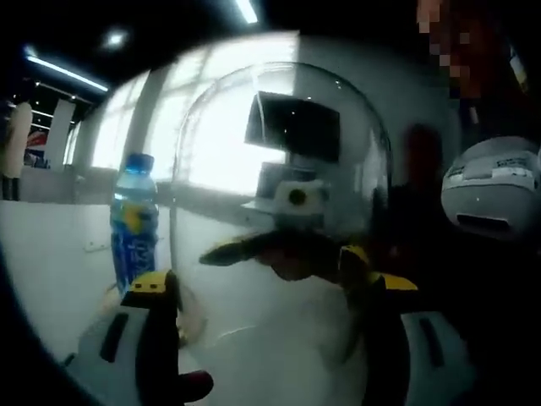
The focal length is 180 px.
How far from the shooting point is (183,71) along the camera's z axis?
5.505 ft

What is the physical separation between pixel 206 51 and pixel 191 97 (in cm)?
79.4

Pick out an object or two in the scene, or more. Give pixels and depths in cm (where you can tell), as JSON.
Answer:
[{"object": "clear glass dome cover", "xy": [280, 194]}, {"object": "blue Mizone bottle", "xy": [133, 224], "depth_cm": 15.2}, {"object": "white table", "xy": [51, 279]}, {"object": "dark screen", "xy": [292, 127]}]

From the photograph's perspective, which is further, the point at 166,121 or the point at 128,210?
the point at 166,121

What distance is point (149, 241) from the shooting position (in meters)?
0.168

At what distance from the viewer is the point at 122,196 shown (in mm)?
147

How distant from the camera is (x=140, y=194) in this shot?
15.9 cm

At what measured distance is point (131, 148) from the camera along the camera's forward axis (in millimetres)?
1804

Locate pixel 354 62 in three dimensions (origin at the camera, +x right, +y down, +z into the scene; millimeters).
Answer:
(675, -1153, 1089)

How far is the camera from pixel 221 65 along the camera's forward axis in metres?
1.528

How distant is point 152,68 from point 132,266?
11.139 feet

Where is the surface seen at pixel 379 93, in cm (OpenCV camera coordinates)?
(80.1, -79.6, 102.7)

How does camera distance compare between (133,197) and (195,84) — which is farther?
(195,84)

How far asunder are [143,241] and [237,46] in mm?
2264

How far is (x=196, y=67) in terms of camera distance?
1623 millimetres

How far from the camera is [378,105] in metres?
1.038

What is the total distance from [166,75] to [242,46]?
120.0 cm

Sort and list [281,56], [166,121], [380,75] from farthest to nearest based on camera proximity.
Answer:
[166,121] → [281,56] → [380,75]
